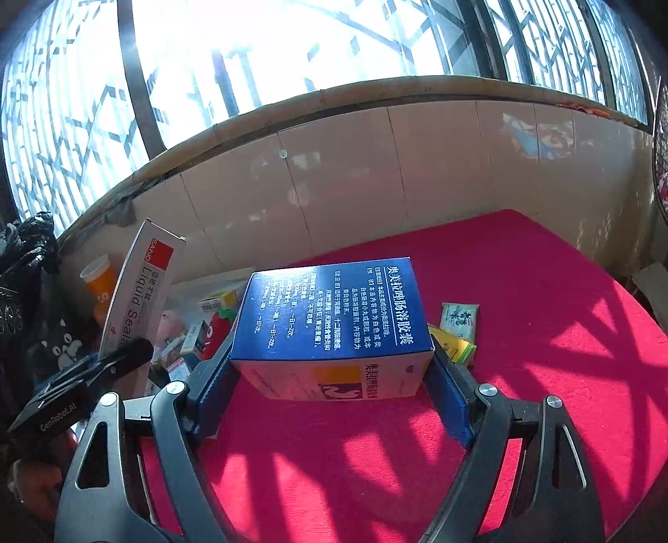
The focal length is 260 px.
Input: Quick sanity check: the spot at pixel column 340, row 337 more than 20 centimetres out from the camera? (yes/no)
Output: No.
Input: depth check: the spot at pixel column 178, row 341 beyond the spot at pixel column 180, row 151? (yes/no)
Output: No.
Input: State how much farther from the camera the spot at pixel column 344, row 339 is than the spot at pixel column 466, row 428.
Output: 3.2 centimetres.
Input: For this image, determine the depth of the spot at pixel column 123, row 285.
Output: 14.5 centimetres.
